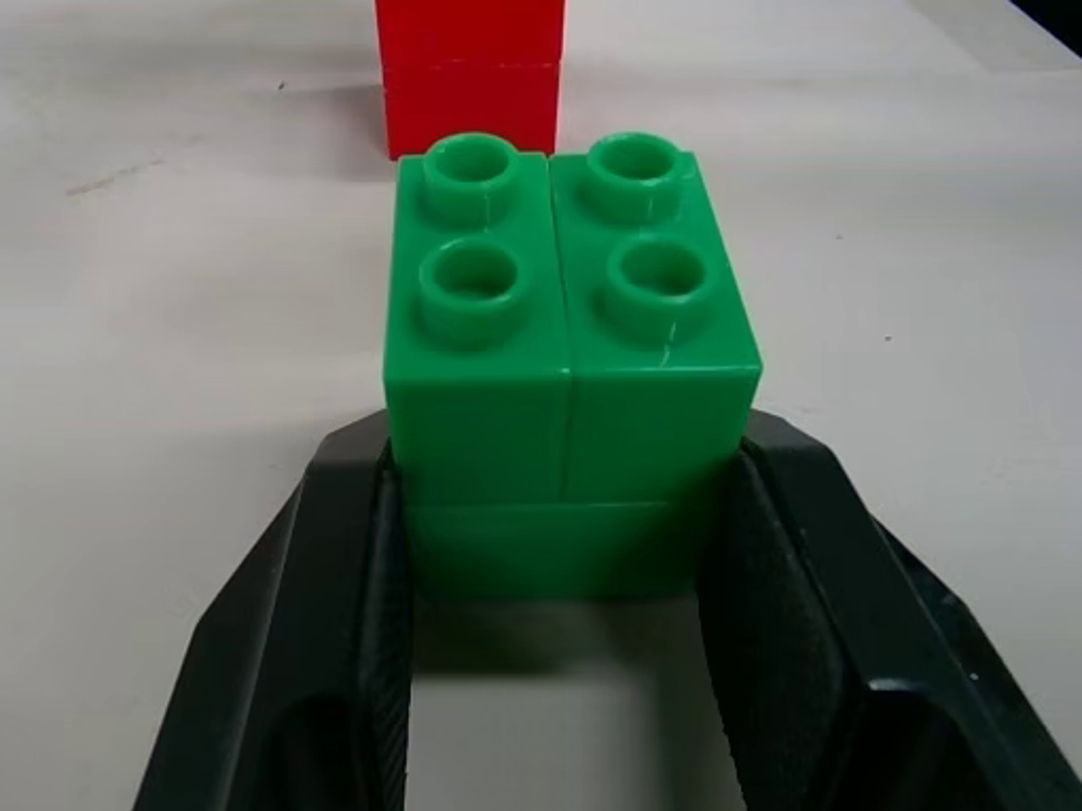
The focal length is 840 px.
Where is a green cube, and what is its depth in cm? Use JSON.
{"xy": [477, 337], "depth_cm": 7.3}
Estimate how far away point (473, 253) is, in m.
0.079
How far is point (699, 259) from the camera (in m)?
0.077
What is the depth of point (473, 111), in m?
0.151
